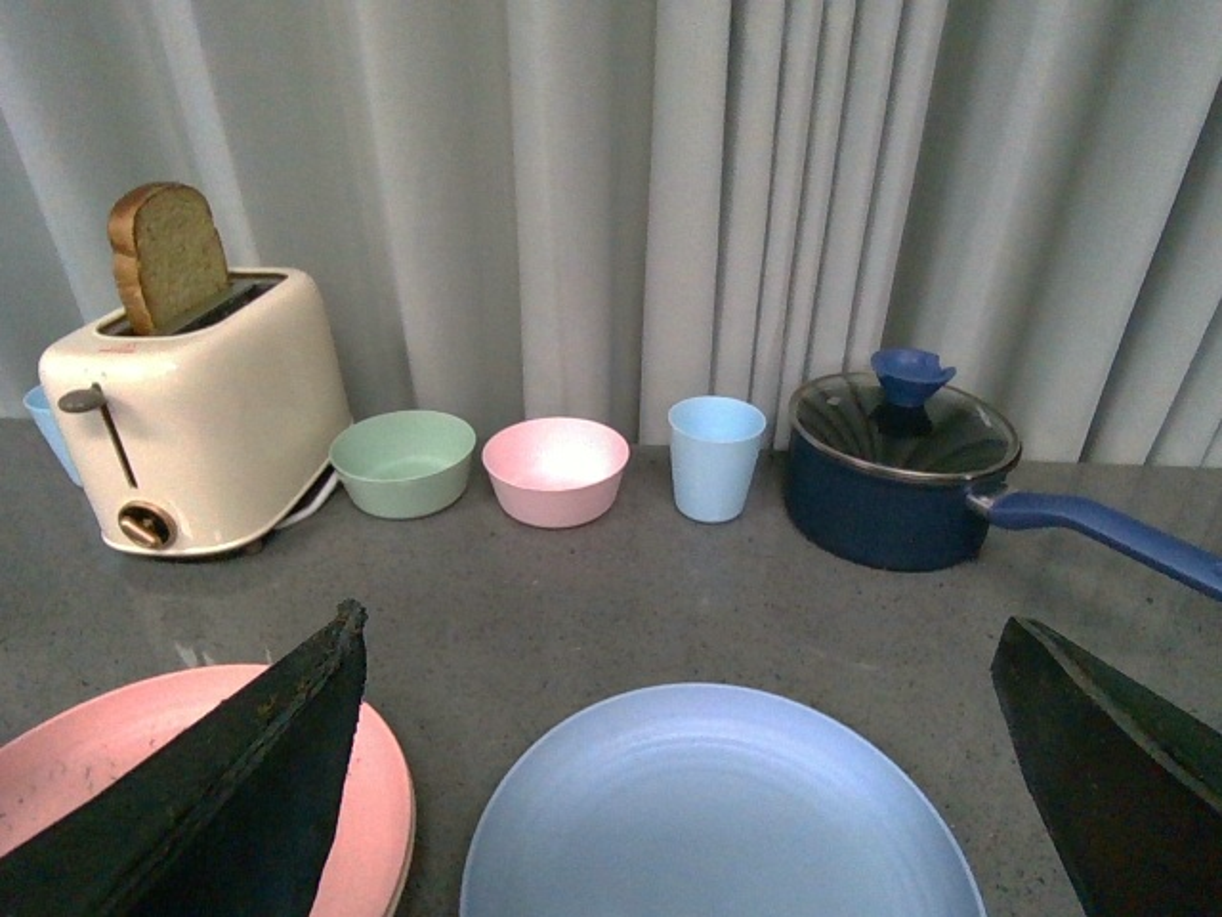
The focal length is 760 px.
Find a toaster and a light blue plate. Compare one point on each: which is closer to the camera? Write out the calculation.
Toaster: pixel (201, 425), depth ≈ 50.5 cm
Light blue plate: pixel (676, 801), depth ≈ 38.4 cm
Compare the depths: 38.4 < 50.5
Answer: light blue plate
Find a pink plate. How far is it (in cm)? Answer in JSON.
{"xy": [58, 765], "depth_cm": 38.0}
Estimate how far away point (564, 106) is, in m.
0.57
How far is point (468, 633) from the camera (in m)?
0.50
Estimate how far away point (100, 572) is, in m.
0.55
